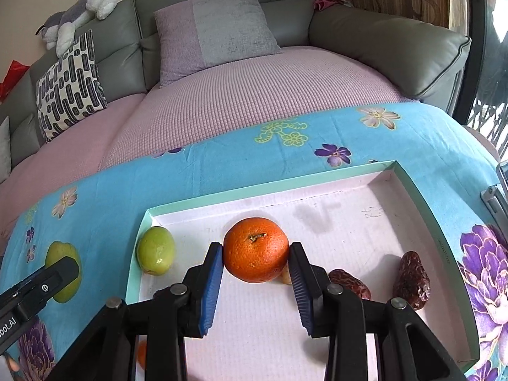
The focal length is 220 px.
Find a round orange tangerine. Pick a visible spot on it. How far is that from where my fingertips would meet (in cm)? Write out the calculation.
Where the fingertips would meet: at (255, 252), depth ≈ 12.9 cm
Round orange tangerine: at (256, 254), depth ≈ 10.9 cm
Ahead = object depth − fingertip depth = 10.9 − 12.9 = -2.0 cm
Right of the fingertips ≈ 0.0 cm
Down from the fingertips ≈ -0.5 cm
Straight-line distance = √(ahead² + right² + down²) = √((-2.0)² + 0.0² + (-0.5)²) = 2.1 cm
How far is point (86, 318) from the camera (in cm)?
16.9
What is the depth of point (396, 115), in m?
0.301
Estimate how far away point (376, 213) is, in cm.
20.0
